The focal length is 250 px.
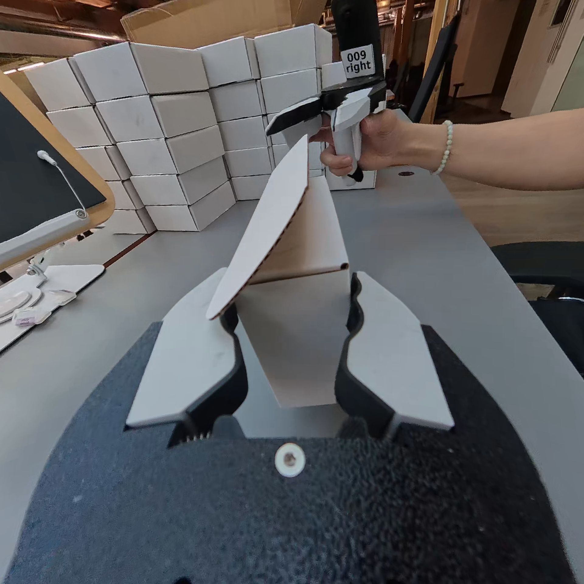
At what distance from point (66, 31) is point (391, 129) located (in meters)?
8.204

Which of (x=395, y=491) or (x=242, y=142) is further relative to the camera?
(x=242, y=142)

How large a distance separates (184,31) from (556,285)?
884 millimetres

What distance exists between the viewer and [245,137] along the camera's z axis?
0.507 metres

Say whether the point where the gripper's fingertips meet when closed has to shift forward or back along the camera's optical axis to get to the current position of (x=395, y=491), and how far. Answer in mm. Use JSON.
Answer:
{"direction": "back", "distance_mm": 98}

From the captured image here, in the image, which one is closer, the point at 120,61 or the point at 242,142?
the point at 120,61

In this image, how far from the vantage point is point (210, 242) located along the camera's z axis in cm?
44.6

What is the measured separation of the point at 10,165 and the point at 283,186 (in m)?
0.382

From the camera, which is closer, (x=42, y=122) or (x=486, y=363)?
(x=486, y=363)

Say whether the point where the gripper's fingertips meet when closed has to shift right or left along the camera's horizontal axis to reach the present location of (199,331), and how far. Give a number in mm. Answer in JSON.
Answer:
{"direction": "left", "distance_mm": 31}

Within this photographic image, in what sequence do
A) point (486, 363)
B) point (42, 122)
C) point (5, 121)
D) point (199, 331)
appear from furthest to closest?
point (42, 122) > point (5, 121) > point (486, 363) > point (199, 331)

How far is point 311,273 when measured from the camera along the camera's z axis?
4.04 inches

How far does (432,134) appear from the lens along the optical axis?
331 millimetres

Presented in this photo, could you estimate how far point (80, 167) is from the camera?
35.0cm

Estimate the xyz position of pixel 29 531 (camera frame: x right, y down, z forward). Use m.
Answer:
(-0.046, 0.042, 0.043)

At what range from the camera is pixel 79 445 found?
0.180 ft

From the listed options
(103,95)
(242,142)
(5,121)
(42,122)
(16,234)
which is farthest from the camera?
(242,142)

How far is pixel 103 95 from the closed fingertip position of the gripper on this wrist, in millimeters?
462

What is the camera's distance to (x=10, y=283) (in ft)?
1.329

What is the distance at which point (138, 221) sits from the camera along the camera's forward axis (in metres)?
0.499

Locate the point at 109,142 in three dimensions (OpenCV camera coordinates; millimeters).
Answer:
(-309, -253, 414)

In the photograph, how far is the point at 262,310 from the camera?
11.5 centimetres

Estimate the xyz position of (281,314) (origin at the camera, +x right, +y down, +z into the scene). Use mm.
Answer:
(-5, 11, 116)

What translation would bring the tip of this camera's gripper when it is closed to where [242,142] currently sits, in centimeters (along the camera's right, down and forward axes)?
(-10.3, -30.3, 37.2)

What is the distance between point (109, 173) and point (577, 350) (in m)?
0.706

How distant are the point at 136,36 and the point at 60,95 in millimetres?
378

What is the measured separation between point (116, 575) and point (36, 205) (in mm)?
411
